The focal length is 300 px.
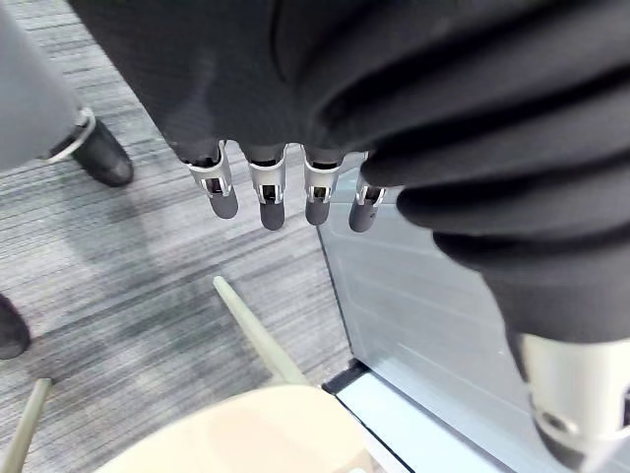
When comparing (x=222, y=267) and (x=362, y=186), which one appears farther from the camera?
(x=222, y=267)

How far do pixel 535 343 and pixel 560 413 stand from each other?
0.03 m

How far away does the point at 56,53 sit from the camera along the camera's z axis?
43.7 centimetres

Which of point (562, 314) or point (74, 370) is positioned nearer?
point (562, 314)

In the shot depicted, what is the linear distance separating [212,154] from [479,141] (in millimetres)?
103

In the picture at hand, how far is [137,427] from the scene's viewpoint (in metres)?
0.59

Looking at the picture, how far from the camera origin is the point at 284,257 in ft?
2.24

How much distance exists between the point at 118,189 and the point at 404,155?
23.02 inches

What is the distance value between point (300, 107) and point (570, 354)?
0.09 m

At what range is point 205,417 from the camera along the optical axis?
0.22 m

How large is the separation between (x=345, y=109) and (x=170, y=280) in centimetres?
59.9

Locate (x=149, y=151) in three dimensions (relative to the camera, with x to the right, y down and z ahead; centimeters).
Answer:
(-30.4, -16.8, 52.1)

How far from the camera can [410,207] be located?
7.7 centimetres

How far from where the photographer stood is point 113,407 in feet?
1.85

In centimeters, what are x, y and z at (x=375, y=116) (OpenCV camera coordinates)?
(1.1, -2.7, 6.0)

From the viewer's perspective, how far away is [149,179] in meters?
0.53

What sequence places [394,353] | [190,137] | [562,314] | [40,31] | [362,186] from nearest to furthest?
[562,314] < [190,137] < [362,186] < [40,31] < [394,353]

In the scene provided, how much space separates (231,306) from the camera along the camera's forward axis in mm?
507

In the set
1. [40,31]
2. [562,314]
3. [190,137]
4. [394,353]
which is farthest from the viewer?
[394,353]

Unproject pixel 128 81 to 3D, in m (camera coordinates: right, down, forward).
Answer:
(-0.045, -0.039, 0.069)

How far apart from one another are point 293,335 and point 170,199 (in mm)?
413

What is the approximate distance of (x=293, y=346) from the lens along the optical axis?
0.74m

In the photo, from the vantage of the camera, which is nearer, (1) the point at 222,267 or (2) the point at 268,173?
(2) the point at 268,173
